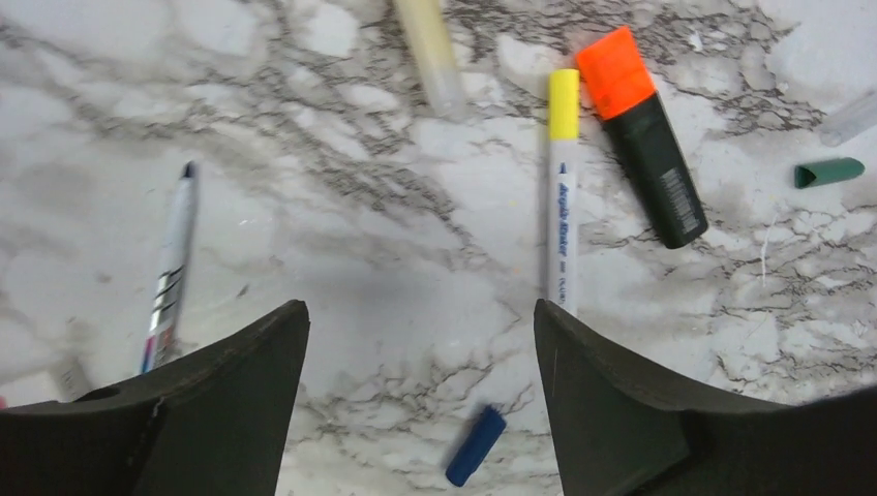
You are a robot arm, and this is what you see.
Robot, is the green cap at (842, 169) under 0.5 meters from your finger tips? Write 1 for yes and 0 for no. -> 1
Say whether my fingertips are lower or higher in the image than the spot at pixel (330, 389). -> The fingertips are higher in the image.
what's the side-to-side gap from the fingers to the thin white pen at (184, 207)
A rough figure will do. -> Measured sideways from the fingers, the position of the thin white pen at (184, 207) is 10 centimeters to the left.
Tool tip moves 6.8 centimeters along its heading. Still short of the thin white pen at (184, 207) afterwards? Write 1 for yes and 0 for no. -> 0
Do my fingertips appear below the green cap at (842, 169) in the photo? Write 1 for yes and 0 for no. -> 1.
